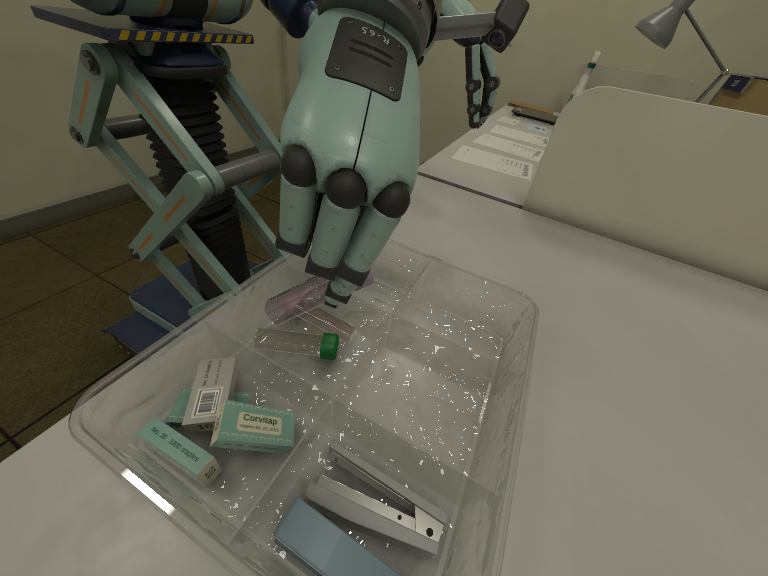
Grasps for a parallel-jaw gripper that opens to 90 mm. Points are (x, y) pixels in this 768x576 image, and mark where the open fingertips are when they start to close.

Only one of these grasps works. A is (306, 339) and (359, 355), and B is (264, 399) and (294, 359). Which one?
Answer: A

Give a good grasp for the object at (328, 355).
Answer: [[310, 351], [348, 355]]

